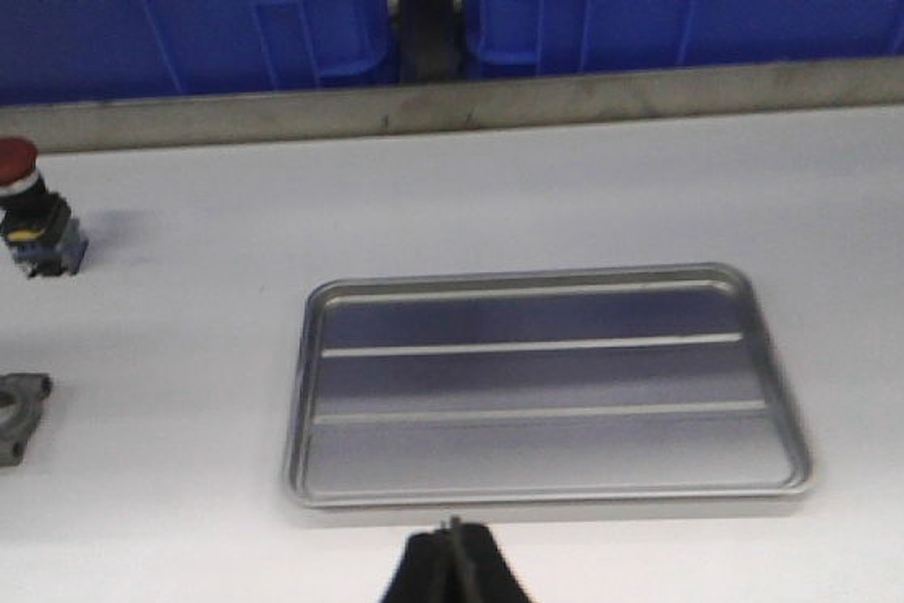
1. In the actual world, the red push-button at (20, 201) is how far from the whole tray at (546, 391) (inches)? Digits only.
11.7
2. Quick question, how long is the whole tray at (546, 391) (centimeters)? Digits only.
23.4
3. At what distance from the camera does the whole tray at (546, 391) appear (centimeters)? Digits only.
38.1
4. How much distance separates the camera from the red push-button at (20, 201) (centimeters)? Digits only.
42.6
